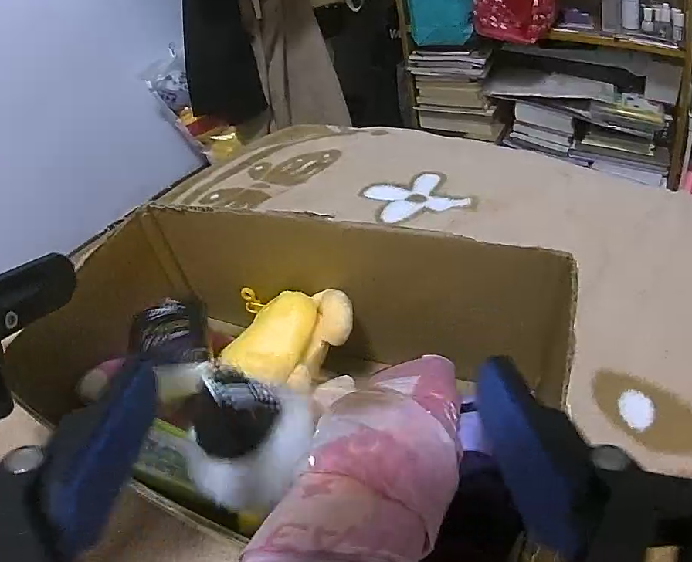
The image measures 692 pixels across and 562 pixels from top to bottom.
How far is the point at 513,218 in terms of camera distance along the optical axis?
15.61 inches

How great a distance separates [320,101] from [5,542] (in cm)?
120.8

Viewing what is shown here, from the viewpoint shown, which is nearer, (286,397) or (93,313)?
(286,397)

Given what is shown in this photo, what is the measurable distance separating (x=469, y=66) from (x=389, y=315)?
929mm

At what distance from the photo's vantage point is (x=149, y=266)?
285mm

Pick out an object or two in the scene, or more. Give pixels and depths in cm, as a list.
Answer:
- tissue pack (165, 333): 24.8 cm
- white fluffy plush (242, 445): 17.1 cm
- box (366, 255): 23.1 cm

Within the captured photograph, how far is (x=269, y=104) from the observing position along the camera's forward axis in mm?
1155

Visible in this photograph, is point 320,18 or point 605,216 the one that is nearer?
point 605,216

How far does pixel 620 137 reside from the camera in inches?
37.17

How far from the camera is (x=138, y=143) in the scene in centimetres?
119.8

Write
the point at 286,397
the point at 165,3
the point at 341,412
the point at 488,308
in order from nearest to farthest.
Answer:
the point at 341,412, the point at 286,397, the point at 488,308, the point at 165,3

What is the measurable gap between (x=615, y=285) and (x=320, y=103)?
0.99m

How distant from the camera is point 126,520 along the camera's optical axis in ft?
0.78

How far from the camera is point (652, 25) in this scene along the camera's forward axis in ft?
2.55

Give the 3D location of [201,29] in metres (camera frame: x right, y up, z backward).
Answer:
(-0.341, 0.594, -0.983)

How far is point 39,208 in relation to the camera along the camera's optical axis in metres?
1.04

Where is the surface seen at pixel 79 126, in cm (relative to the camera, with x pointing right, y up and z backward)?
(-68.6, 38.9, -104.6)

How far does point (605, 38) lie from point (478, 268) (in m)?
0.92
